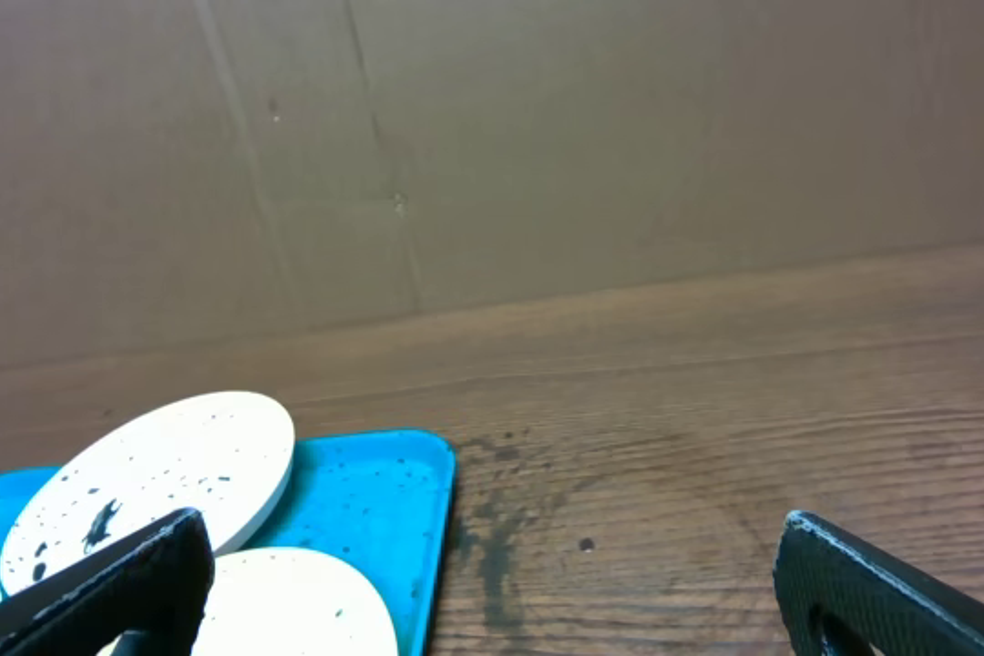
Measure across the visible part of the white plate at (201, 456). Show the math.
Real span ≈ 18.6 cm
Opposite edges: (23, 510), (290, 459)
Span in pixels = √((290 − 23)² + (510 − 459)²) = 272 px
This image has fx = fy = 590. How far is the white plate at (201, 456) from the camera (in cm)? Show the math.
Distance from the camera = focal length × real span / span in pixels = 590 × 18.6 / 272 = 40.3 cm
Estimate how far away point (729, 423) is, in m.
0.39
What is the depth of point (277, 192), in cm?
61.2
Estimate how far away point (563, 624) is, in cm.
28.2
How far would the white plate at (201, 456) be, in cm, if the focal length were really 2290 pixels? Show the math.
Distance from the camera = focal length × real span / span in pixels = 2290 × 18.6 / 272 = 156.6 cm
